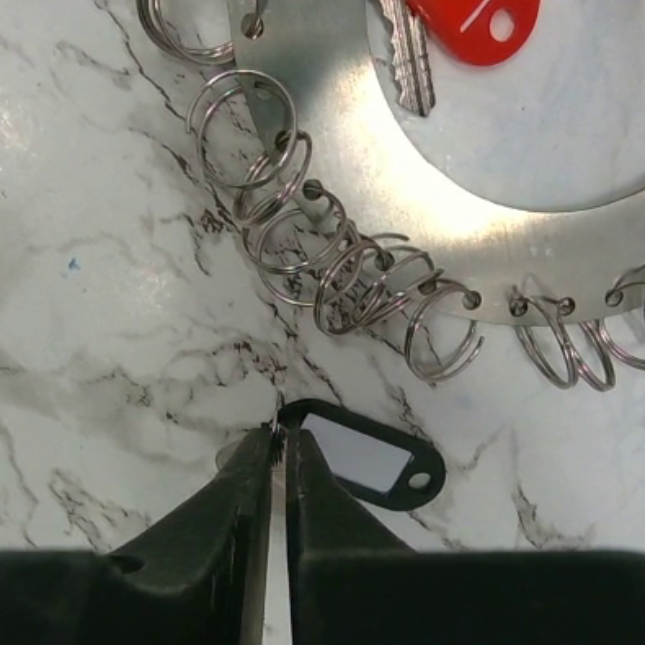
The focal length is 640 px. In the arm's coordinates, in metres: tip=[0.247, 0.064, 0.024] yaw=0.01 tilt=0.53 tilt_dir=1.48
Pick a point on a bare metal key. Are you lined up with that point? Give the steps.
Bare metal key: pixel (412, 71)
Where the gripper would land: (279, 421)
Offset right in the picture ≈ 0.030 m
Offset up in the picture ≈ 0.080 m
Picture right, in the arm's axes = (cos(yaw), sin(yaw)) = (cos(0.01), sin(0.01)) = (1.000, 0.010)
Picture up, in the arm's axes = (-sin(yaw), cos(yaw)) = (-0.010, 1.000)
Move = offset right × picture right + offset up × picture up = 0.030 × (1.000, 0.010) + 0.080 × (-0.010, 1.000) = (0.029, 0.080) m
Target = tip + move = (0.247, 0.064) + (0.029, 0.080) = (0.276, 0.144) m
Distance to move = √(0.029² + 0.080²) = 0.085 m
Lined up (within 0.02 m)? 0.085 ≥ 0.02, so no
